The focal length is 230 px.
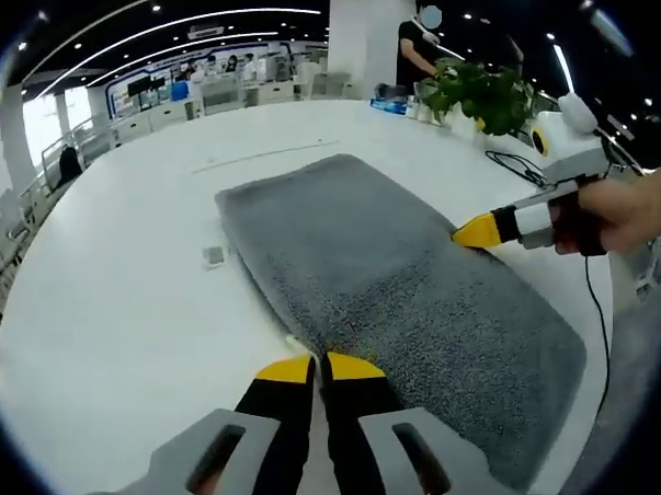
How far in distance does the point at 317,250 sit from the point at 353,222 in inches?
1.63

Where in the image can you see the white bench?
[118, 312]

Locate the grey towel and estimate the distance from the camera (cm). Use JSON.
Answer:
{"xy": [402, 279], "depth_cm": 14.4}

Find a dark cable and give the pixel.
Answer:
(600, 310)

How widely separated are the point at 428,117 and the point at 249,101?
2235mm

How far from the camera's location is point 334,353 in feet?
0.370

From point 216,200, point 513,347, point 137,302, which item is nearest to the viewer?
point 513,347

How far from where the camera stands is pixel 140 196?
0.257 meters

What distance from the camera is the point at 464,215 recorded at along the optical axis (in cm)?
25.1

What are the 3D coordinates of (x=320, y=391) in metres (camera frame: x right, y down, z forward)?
(-0.005, 0.075, 0.104)

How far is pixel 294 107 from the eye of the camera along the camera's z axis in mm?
713

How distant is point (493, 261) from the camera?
0.163 metres

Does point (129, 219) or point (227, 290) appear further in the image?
point (129, 219)

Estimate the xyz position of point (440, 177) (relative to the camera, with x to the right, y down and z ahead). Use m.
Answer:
(0.172, -0.110, 0.326)

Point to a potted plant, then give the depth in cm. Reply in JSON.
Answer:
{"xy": [479, 94], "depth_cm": 44.8}

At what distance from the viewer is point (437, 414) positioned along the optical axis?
0.084 meters

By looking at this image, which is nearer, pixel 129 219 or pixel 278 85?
pixel 129 219

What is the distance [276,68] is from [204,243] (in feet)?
11.153

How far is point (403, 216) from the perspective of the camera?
0.631ft

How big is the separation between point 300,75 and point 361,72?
789 mm

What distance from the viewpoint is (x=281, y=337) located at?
0.435 feet
